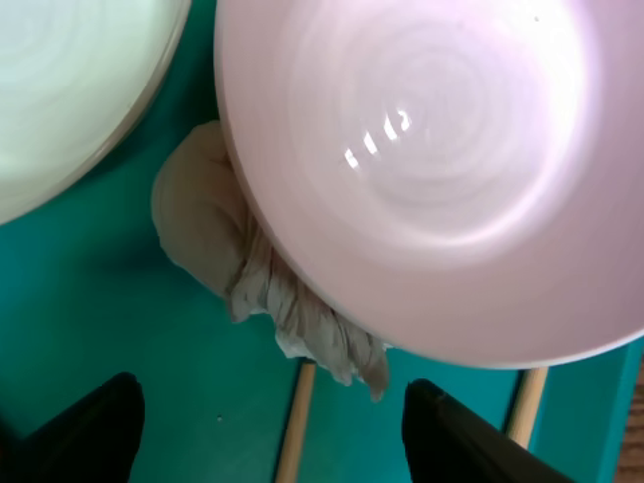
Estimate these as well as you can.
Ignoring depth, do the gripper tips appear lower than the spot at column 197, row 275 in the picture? Yes.
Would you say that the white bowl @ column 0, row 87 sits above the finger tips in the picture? Yes.
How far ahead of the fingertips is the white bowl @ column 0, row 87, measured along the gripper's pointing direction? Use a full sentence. Looking down the gripper's axis, the fingertips are behind the white bowl @ column 0, row 87 by 2.1 inches.
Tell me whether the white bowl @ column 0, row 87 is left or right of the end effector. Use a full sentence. With respect to the fingers, the white bowl @ column 0, row 87 is located on the left.
